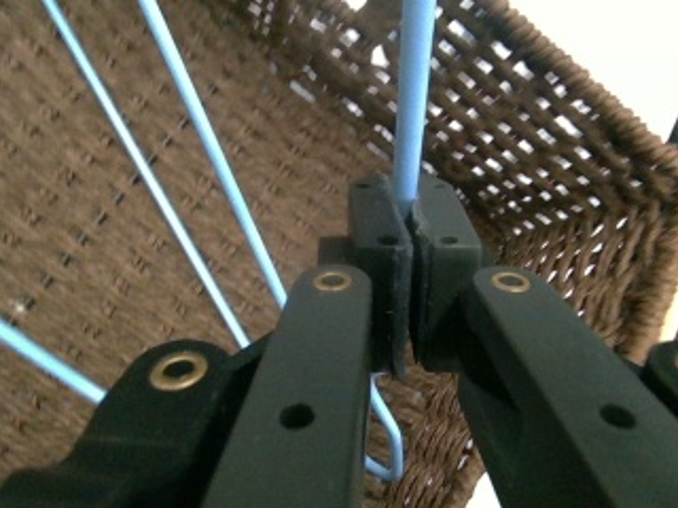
Find the distance between the spot at pixel 602,346 and the camera. Answer in a sentence.

In this image, the depth of the spot at pixel 602,346 is roughly 2.5 in.

Give the depth of the basket wall at 573,136 relative to the camera. Answer in a sentence. (Use NOT_FOUND if it's out of view.)

The distance from the camera to the basket wall at 573,136 comes out to 7.2 in.

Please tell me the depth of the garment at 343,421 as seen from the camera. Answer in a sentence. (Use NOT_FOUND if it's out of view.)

NOT_FOUND

Is the spot at pixel 659,178 less than 10 in out from the lens? Write 1 for yes and 0 for no.

1

